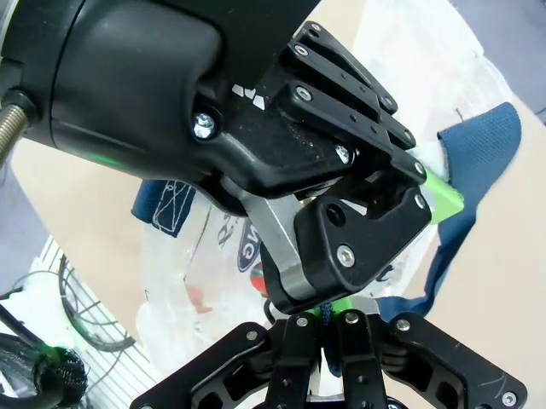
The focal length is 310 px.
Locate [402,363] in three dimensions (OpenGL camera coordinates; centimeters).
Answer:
(4.6, -5.2, -9.2)

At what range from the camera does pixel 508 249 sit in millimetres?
300

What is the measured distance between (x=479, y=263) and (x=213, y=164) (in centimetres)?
35.2

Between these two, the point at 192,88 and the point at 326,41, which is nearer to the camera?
the point at 192,88

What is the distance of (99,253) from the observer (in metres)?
0.391

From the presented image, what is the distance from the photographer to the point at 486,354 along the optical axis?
0.945ft

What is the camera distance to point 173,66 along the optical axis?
0.229 ft

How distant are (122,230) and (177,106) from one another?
0.362 m

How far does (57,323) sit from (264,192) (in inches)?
26.89

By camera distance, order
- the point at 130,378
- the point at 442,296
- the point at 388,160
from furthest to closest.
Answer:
the point at 130,378 > the point at 442,296 > the point at 388,160

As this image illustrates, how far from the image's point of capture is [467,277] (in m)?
0.308

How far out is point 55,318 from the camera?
0.536 m

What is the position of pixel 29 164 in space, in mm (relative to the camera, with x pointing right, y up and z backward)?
(-433, 90, -442)

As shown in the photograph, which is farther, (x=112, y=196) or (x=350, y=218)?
(x=112, y=196)

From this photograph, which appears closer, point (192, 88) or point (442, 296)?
point (192, 88)

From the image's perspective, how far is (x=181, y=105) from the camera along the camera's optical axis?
0.075 metres

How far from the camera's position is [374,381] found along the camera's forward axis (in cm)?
7.1

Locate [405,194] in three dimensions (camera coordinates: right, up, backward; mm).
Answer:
(55, 8, -118)

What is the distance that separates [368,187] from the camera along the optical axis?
121mm

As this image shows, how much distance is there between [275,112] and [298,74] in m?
0.024

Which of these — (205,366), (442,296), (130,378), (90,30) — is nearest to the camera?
(90,30)

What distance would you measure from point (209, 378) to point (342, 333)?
45 mm

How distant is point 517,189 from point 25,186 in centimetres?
76.7
